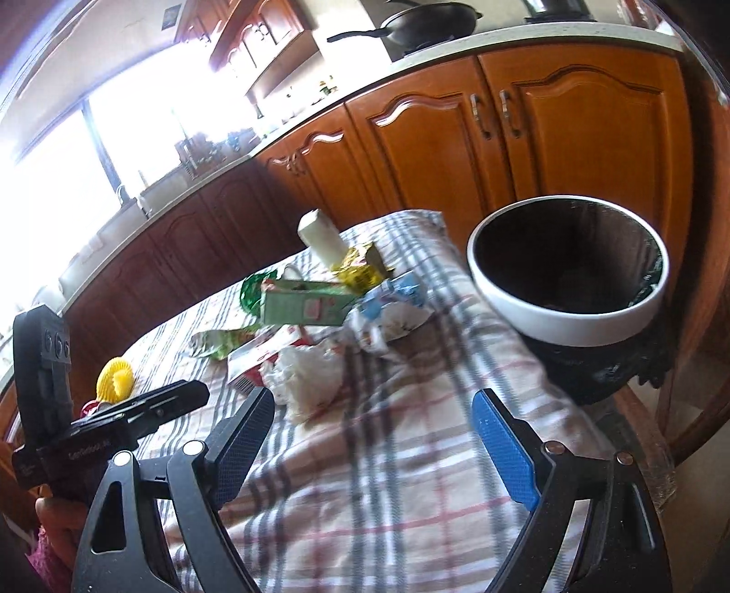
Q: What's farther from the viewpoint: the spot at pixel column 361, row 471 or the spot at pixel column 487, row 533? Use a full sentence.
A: Depth comparison of the spot at pixel column 361, row 471 and the spot at pixel column 487, row 533: the farther is the spot at pixel column 361, row 471.
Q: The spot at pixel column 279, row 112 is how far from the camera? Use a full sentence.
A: Relative to the camera, the spot at pixel column 279, row 112 sits at a depth of 1.651m.
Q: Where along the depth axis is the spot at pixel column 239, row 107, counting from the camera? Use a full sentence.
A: The range from the camera to the spot at pixel column 239, row 107 is 1.587m.
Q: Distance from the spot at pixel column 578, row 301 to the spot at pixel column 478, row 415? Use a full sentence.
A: The distance separating the spot at pixel column 478, row 415 and the spot at pixel column 578, row 301 is roughly 0.304m.
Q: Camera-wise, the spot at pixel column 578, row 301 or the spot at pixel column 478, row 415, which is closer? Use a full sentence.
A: Between the spot at pixel column 578, row 301 and the spot at pixel column 478, row 415, the one more in the foreground is the spot at pixel column 478, row 415.
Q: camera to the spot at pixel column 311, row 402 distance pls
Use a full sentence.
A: The camera's distance to the spot at pixel column 311, row 402 comes out to 0.192m.
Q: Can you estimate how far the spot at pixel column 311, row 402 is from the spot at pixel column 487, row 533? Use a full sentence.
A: A string stretched from the spot at pixel column 487, row 533 to the spot at pixel column 311, row 402 would measure 0.144m.
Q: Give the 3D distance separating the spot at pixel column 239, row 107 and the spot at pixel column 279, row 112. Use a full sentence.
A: distance from the spot at pixel column 239, row 107 to the spot at pixel column 279, row 112 is roughly 0.358m
